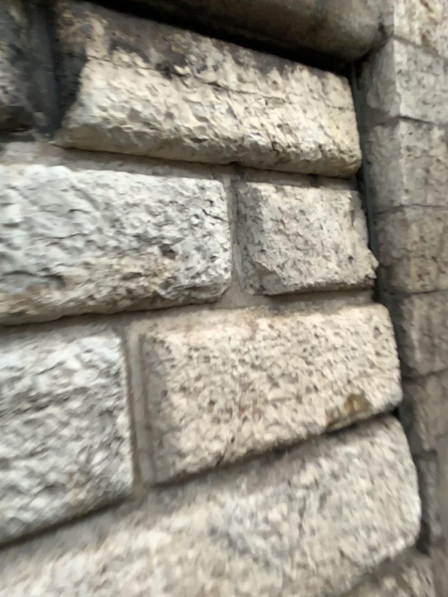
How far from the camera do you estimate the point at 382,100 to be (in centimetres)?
183

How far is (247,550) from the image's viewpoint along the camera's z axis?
1.30 meters

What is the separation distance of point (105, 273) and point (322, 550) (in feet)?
3.32

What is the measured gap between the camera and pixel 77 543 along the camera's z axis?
1091 millimetres

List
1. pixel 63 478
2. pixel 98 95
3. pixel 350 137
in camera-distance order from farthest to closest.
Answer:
1. pixel 350 137
2. pixel 98 95
3. pixel 63 478

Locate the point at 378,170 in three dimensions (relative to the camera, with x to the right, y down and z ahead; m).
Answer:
(0.58, -0.46, 1.86)

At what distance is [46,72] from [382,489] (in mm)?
1585

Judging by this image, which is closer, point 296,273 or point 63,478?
point 63,478

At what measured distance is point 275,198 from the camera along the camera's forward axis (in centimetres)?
151

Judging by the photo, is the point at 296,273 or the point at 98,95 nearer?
the point at 98,95

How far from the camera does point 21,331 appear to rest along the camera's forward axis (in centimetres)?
111

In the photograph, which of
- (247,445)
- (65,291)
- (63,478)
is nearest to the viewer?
(63,478)

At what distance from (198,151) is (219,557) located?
1088mm

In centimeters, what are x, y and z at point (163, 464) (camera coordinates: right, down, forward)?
(-15, 42, 122)

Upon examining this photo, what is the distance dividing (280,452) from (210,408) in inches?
13.0

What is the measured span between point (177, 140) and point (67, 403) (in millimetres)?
754

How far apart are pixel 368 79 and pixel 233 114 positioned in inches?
27.4

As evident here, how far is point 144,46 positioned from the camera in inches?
51.5

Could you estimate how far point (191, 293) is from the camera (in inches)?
53.2

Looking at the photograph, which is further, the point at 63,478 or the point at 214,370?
the point at 214,370

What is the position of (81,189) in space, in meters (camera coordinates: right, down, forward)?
(-0.33, -0.24, 1.16)

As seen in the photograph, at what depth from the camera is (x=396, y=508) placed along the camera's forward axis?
1.64 meters

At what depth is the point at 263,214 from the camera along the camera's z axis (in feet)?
4.89
